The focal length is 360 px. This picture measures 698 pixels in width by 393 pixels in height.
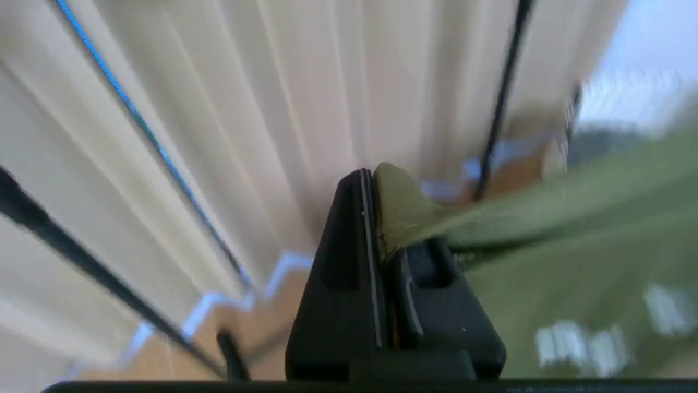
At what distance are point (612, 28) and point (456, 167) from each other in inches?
26.41

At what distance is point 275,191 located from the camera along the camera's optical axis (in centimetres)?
88.5

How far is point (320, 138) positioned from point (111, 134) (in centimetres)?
42.4

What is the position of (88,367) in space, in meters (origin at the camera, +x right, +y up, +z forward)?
(-0.728, -0.490, 0.992)

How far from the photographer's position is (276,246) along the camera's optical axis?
106.2 centimetres

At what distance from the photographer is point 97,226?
28.01 inches

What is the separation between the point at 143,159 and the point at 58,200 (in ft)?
0.527

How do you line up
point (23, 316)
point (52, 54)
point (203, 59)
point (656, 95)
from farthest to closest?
point (656, 95) > point (23, 316) > point (203, 59) > point (52, 54)

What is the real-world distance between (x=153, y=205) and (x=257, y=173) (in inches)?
9.16

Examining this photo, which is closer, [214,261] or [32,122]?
[32,122]

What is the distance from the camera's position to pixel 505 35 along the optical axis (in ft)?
2.975

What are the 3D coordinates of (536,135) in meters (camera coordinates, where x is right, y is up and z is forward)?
(0.736, 0.228, 1.358)

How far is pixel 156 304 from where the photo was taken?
916 mm

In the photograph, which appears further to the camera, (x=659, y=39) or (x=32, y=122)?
(x=659, y=39)

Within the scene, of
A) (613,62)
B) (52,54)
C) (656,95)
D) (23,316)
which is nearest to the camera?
(52,54)

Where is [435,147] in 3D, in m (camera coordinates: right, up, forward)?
(0.275, 0.144, 1.079)

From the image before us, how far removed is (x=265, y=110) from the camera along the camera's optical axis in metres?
0.718

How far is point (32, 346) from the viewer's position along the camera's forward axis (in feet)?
2.879

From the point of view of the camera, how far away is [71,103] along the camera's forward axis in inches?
22.23

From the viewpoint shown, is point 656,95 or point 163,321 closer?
point 163,321

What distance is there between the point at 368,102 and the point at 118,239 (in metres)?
0.647

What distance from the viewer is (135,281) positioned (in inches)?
33.00

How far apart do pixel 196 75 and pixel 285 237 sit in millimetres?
529
